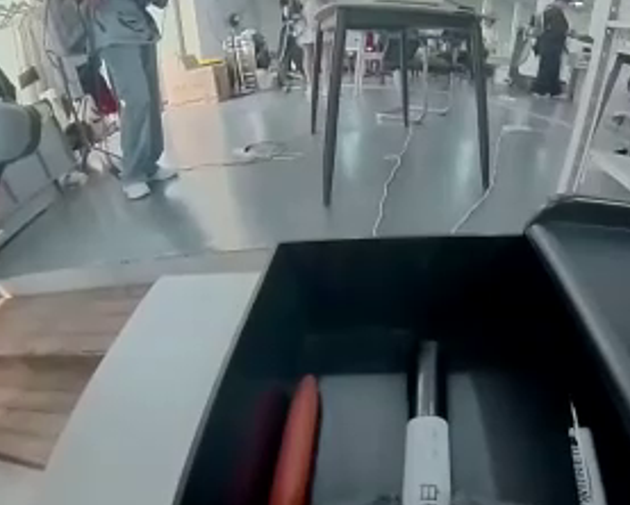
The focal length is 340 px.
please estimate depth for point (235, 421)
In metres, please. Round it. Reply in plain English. Point (235, 421) sits 0.10 metres from the camera.
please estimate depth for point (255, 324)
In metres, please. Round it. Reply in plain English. Point (255, 324) sits 0.12 metres from the camera.
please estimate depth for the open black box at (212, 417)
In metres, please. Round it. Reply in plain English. The open black box at (212, 417) sits 0.09 metres from the camera.
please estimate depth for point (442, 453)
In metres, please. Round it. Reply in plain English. Point (442, 453) sits 0.10 metres from the camera.
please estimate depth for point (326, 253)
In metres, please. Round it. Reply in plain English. Point (326, 253) sits 0.15 metres from the camera.
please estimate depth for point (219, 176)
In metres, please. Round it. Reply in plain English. Point (219, 176) sits 1.95 metres from the camera.
